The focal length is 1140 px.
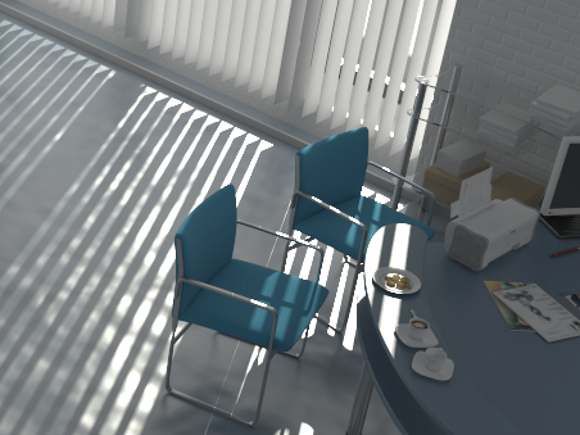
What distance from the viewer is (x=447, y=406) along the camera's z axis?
3188mm

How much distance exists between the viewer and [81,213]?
5.54 meters

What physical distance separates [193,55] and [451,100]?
1.91 metres

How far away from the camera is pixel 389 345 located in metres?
3.40

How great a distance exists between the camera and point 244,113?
6888 mm

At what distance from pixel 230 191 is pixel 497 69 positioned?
1863mm

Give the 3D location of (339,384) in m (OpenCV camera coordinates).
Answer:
(0.20, 0.69, 4.69)

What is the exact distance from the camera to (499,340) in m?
3.78

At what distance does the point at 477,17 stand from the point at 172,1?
2106 millimetres

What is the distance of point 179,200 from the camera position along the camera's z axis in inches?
229

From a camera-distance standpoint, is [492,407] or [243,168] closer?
[492,407]

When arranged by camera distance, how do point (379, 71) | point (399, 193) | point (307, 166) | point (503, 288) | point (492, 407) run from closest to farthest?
point (492, 407)
point (503, 288)
point (307, 166)
point (399, 193)
point (379, 71)

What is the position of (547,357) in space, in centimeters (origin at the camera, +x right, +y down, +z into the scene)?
(84, 46, 374)

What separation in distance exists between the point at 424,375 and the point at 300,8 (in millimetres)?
3596

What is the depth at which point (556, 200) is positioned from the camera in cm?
441

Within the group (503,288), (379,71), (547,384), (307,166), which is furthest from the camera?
(379,71)

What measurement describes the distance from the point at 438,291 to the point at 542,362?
1.50ft

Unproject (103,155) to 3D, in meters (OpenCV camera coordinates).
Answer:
(-1.01, -0.33, 6.11)

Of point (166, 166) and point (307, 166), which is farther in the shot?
point (166, 166)

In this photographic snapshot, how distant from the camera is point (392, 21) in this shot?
20.0 ft

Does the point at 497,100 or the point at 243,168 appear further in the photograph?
the point at 243,168

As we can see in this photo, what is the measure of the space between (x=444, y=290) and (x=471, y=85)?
1.80 meters

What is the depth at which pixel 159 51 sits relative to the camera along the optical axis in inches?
278
